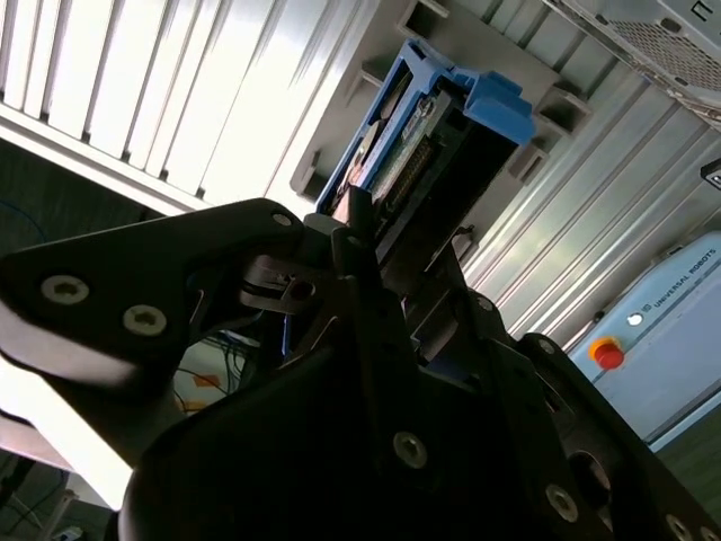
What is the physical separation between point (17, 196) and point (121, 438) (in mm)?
1679

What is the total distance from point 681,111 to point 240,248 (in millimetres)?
475

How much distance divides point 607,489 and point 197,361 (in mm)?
1542

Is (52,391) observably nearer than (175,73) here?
Yes

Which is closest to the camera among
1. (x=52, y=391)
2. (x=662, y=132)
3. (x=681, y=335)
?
(x=52, y=391)

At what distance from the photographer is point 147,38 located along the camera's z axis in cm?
38.8

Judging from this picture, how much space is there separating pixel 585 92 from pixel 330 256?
39.3 cm

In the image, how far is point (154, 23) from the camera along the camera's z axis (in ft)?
1.251

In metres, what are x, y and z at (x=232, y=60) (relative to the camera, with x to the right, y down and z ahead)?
(-0.113, -0.186, 0.397)

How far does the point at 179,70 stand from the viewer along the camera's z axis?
0.402 metres

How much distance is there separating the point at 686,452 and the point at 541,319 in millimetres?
2068

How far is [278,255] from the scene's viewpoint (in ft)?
0.353

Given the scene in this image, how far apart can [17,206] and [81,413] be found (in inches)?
66.58

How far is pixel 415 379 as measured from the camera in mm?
80

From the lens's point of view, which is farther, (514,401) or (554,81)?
(554,81)

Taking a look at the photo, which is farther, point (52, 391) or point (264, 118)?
point (264, 118)

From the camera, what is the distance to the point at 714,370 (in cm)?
54.6

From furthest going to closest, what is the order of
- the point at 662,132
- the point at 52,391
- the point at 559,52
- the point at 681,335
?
1. the point at 681,335
2. the point at 662,132
3. the point at 559,52
4. the point at 52,391

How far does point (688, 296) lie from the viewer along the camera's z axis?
19.11 inches

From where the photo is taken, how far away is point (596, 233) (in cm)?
47.9

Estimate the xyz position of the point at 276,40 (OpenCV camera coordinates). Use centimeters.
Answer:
(-7.2, -19.9, 38.7)

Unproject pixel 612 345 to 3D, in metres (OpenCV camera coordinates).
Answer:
(0.288, 0.088, 0.503)

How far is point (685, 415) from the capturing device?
1.911 feet
